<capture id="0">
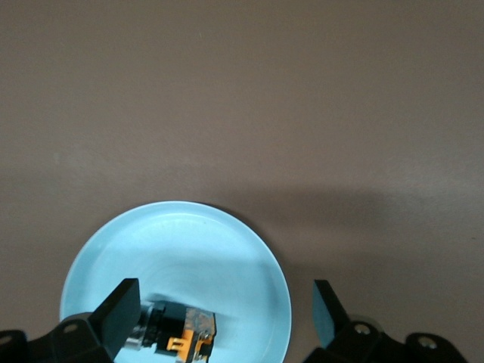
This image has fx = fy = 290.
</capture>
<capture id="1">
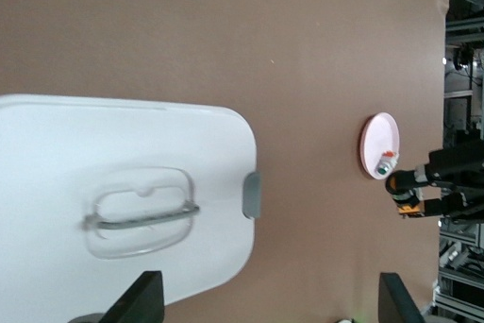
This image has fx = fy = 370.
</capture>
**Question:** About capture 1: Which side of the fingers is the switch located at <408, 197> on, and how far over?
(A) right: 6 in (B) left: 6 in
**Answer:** A

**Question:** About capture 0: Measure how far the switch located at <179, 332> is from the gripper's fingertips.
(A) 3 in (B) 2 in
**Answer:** A

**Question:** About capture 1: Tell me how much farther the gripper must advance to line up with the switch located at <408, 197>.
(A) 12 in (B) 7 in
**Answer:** A

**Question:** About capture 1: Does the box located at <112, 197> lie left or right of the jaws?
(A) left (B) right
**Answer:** A

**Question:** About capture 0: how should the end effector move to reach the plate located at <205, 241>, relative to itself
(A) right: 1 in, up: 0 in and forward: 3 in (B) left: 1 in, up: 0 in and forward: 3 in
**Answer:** B

